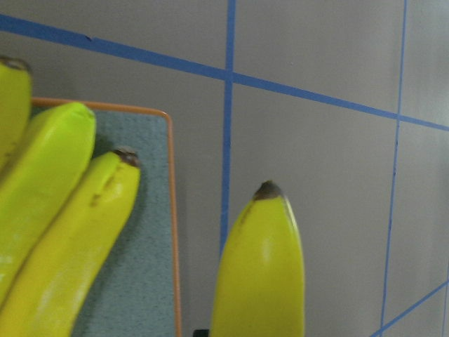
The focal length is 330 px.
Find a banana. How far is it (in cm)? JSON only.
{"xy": [259, 291], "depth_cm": 11.6}
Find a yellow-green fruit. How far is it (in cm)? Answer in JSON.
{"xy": [44, 301], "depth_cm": 16.5}
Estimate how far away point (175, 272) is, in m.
0.235
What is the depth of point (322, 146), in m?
0.441
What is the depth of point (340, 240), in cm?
49.3
